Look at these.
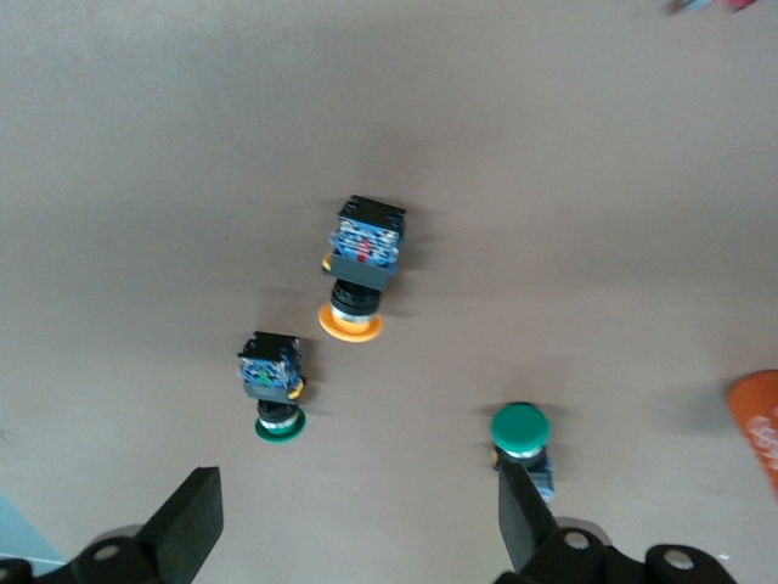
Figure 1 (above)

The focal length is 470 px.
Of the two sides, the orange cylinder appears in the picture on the right.
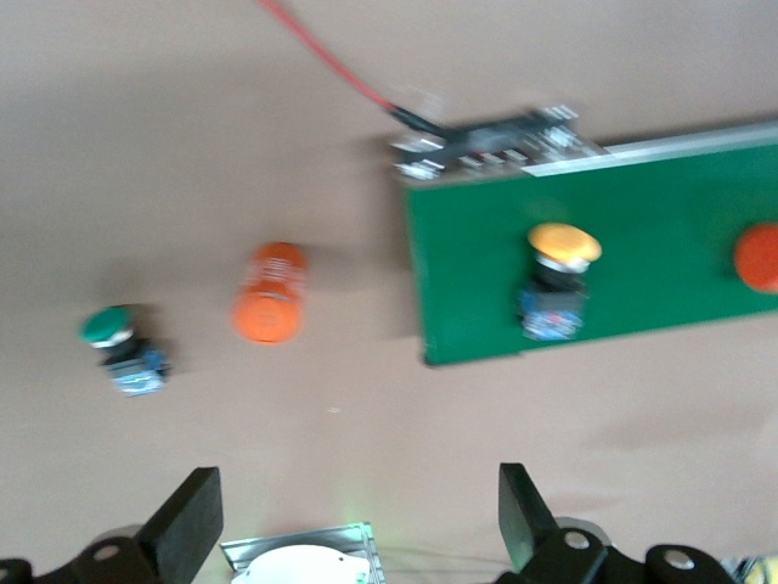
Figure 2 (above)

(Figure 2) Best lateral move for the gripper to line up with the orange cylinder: left.
